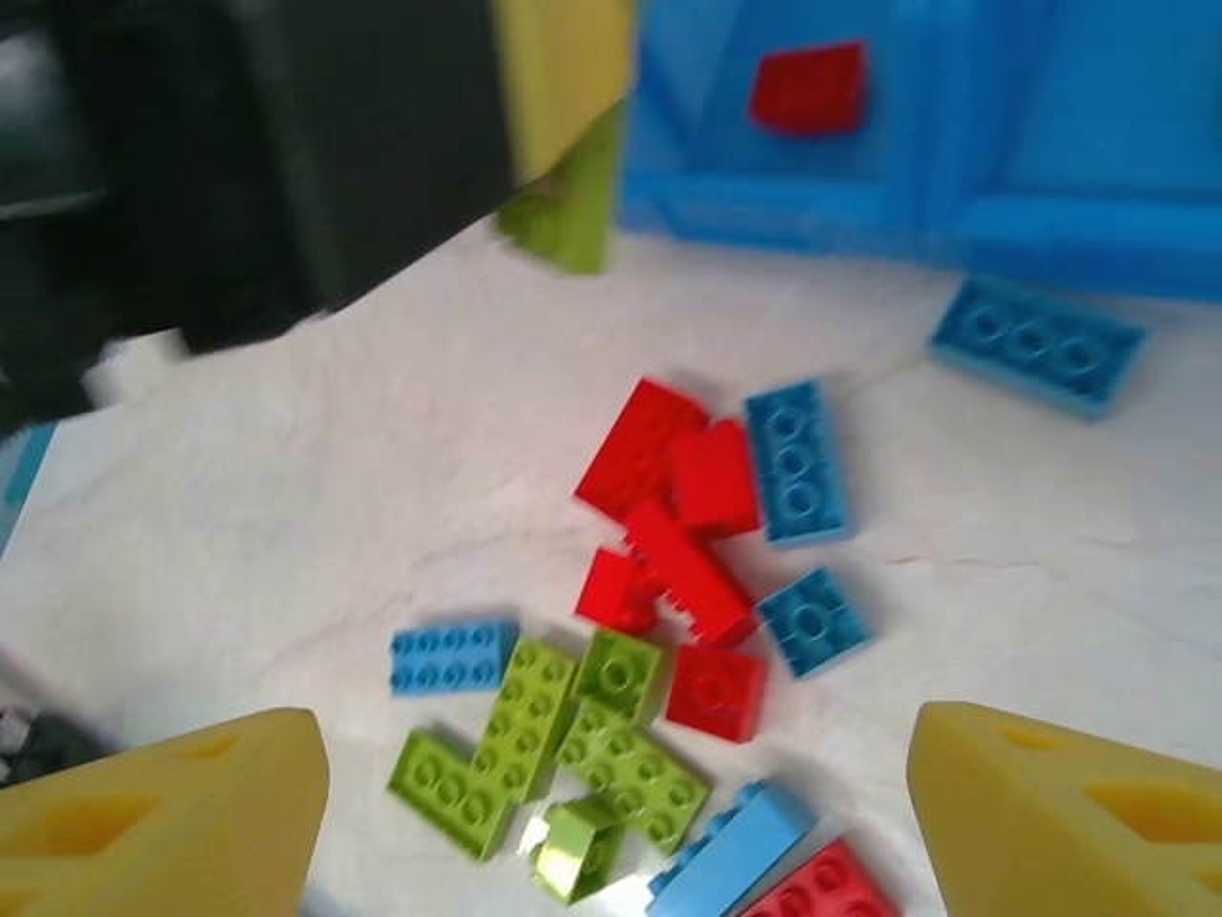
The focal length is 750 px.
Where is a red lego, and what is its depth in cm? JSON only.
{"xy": [718, 686], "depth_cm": 28.9}
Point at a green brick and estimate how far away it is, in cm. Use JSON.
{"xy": [631, 772], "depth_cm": 30.6}
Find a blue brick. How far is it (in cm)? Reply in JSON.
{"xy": [1062, 354], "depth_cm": 26.5}
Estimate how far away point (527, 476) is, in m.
0.383
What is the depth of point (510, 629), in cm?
35.4
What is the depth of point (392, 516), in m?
0.418
